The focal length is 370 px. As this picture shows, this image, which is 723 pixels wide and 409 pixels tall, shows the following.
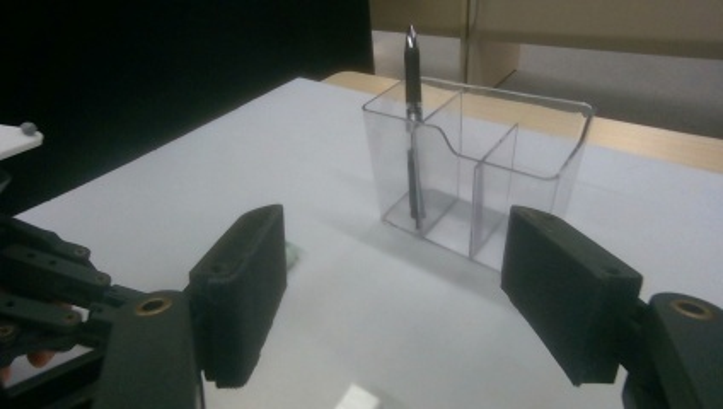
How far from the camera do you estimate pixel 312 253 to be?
11.48 inches

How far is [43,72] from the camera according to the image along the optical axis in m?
0.643

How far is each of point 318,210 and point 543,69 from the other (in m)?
2.213

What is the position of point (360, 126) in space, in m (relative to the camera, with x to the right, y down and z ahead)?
(0.000, -0.092, 0.441)

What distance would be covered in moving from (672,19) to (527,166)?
148.5 cm

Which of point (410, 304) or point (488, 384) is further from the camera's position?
point (410, 304)

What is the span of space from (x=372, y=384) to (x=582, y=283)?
0.538 ft

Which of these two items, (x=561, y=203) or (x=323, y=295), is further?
(x=323, y=295)

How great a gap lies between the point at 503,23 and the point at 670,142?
1400 mm

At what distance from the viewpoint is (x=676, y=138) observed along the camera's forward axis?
37.7cm

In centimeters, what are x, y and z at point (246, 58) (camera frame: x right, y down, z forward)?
(-29.1, -37.1, 94.1)

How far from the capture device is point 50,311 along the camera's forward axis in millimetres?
171

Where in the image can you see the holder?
(476,171)

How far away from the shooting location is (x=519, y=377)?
198 mm

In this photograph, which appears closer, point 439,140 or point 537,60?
point 439,140

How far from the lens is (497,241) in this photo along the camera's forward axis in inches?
9.27

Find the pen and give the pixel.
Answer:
(413, 120)

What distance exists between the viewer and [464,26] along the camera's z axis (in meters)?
1.630

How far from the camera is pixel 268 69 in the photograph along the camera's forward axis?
1004 mm
